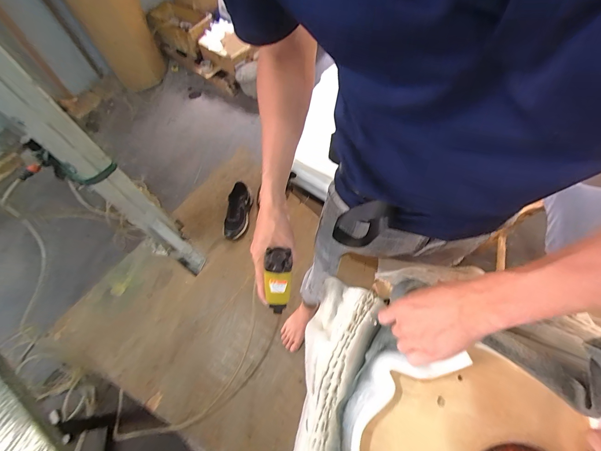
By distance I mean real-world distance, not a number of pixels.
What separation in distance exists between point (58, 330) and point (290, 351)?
3.354 feet

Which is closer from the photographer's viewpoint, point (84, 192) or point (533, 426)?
point (533, 426)

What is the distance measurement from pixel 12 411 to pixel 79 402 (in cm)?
86.2

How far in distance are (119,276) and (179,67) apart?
1.92 m

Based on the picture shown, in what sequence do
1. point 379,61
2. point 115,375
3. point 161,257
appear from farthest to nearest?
point 161,257 → point 115,375 → point 379,61

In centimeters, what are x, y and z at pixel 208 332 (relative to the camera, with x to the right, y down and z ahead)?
(-37.8, 44.3, 118.7)

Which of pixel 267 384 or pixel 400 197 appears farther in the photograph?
pixel 267 384

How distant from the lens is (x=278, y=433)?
1012 millimetres

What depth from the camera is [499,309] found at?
0.28 meters

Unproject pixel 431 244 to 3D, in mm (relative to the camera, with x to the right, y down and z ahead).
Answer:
(211, 31, 462)

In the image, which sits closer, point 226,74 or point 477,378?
point 477,378

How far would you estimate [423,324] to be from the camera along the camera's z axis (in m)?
0.33

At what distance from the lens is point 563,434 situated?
36.9cm

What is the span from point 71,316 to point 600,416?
5.418ft

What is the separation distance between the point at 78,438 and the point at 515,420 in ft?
5.19

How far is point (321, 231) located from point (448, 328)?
1.006 feet

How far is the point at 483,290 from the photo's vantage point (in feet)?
0.96

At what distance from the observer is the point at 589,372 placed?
0.37 meters

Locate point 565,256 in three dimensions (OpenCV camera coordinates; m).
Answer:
(0.223, 0.026, 0.243)

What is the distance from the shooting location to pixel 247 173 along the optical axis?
60.57 inches

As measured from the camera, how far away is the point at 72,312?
1.26 meters

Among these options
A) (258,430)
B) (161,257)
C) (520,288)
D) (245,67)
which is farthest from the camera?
(245,67)

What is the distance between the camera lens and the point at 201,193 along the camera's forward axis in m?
1.50
